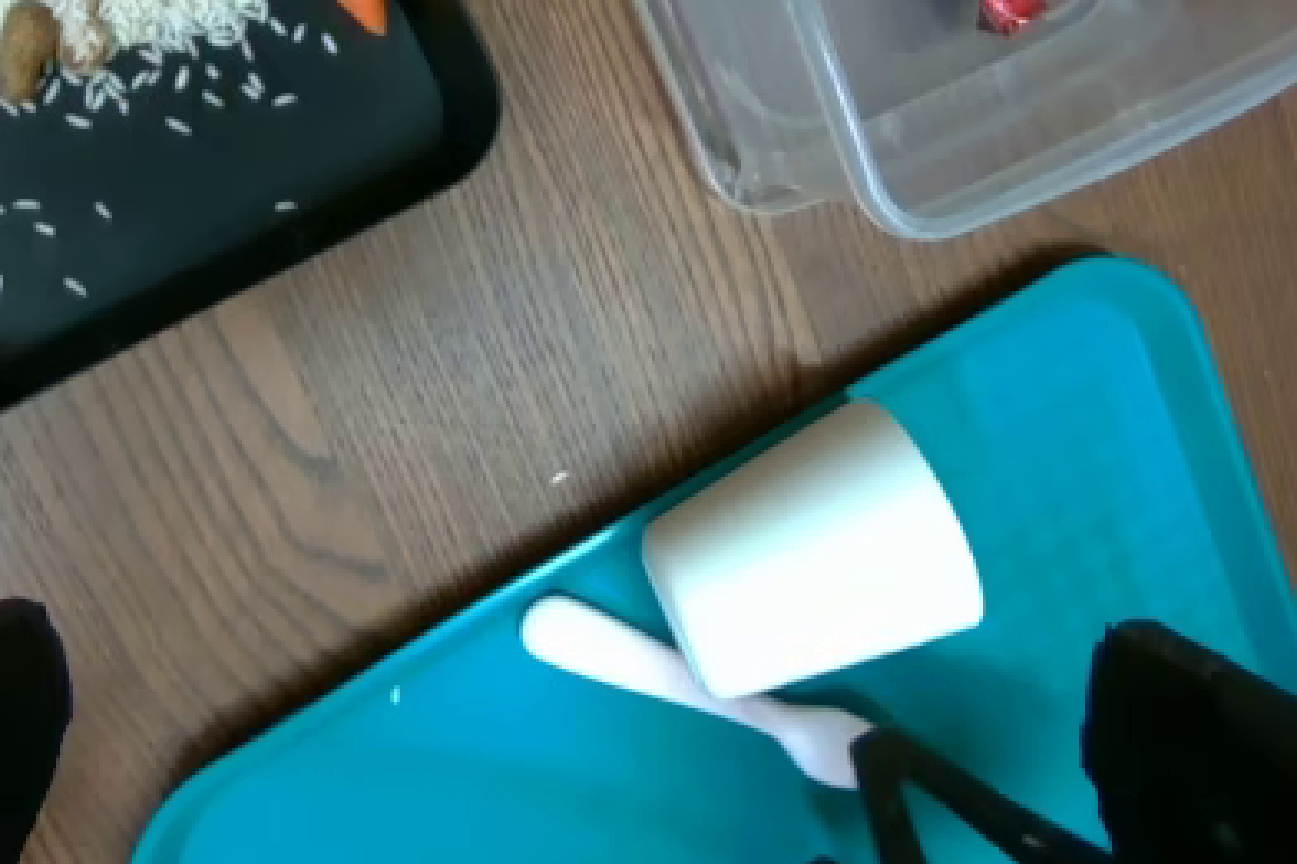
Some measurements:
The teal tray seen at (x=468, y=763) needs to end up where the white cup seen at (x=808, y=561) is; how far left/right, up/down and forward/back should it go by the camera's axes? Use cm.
10.5 cm right / 7.7 cm up / 3.6 cm back
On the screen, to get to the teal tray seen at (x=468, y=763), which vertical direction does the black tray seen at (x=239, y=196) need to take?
down
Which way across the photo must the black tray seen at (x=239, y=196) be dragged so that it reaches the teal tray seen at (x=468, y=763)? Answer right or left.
right
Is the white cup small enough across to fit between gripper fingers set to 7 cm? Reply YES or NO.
NO
